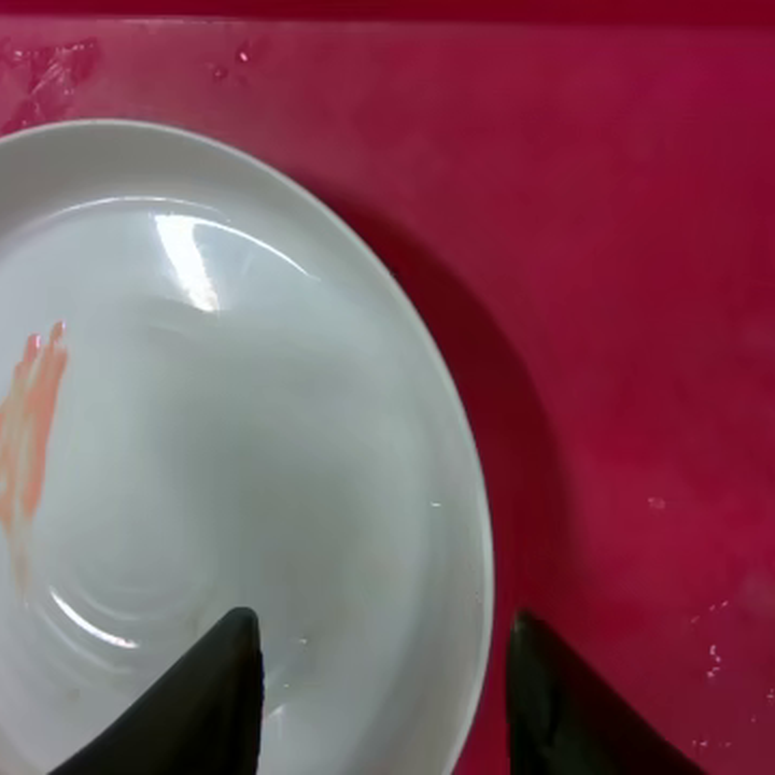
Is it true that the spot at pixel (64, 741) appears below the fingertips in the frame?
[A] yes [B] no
[A] yes
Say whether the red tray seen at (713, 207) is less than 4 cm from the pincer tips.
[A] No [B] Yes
[A] No
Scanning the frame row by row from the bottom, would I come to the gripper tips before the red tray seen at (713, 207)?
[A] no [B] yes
[B] yes
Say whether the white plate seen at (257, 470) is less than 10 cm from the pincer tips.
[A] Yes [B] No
[A] Yes
